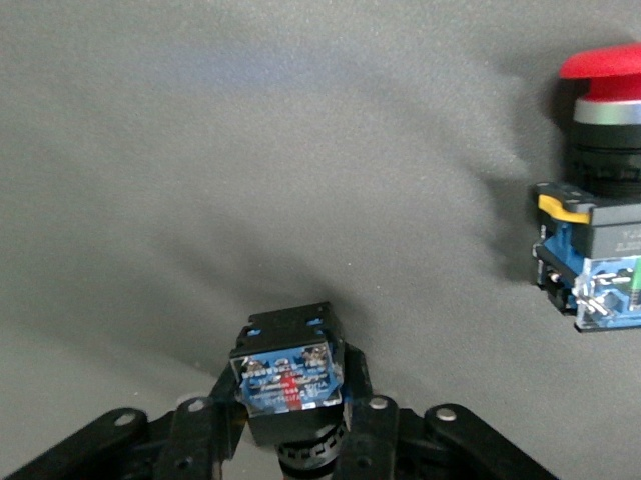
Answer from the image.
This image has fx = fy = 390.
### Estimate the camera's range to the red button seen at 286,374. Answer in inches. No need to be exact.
5 inches from the camera.

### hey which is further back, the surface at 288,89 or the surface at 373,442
The surface at 288,89, it's more distant.

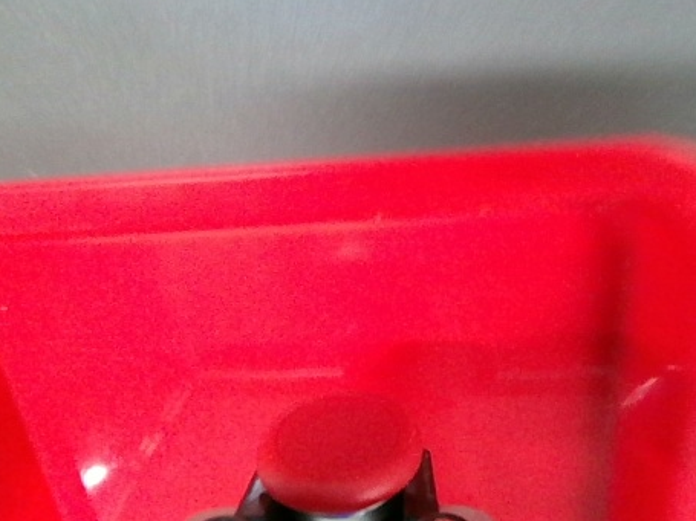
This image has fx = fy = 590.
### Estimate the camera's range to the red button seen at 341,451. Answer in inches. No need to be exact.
5 inches from the camera.

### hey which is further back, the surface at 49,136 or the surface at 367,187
The surface at 49,136, it's more distant.

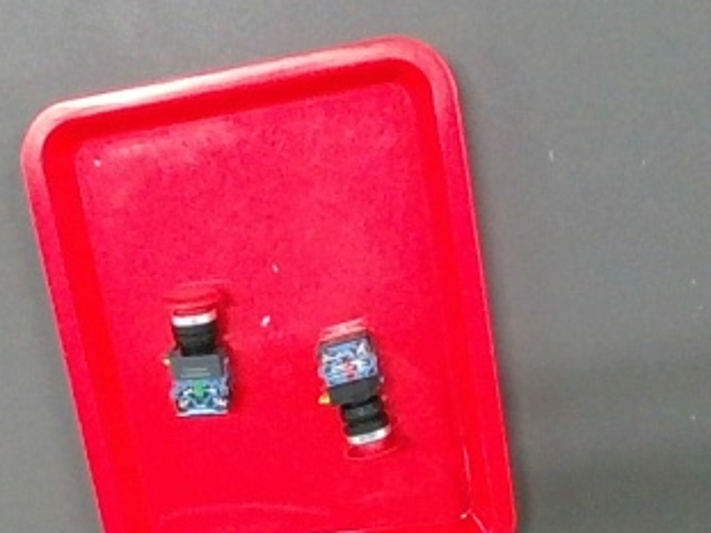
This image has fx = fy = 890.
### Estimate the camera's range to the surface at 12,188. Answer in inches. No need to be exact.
22 inches from the camera.

